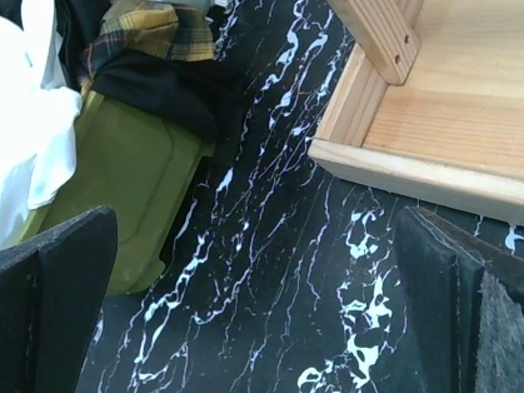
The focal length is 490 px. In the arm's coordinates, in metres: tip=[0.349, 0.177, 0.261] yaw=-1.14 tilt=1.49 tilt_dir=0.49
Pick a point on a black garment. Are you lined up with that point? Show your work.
Black garment: at (179, 91)
Going straight down, the gripper lands at: (494, 351)
Gap right in the image ≈ -0.207 m
Gap up in the image ≈ 0.254 m
Image right, in the arm's axes = (cos(yaw), sin(yaw)) = (cos(-1.14), sin(-1.14)) = (0.418, -0.909)
Image up, in the arm's axes = (-sin(yaw), cos(yaw)) = (0.909, 0.418)
Move = gap right × image right + gap up × image up = -0.207 × (0.418, -0.909) + 0.254 × (0.909, 0.418) = (0.144, 0.294) m
Target = tip + move = (0.349, 0.177) + (0.144, 0.294) = (0.493, 0.471) m
Distance to move = √(0.144² + 0.294²) = 0.327 m
Lined up (within 0.02 m)? 0.327 ≥ 0.02, so no
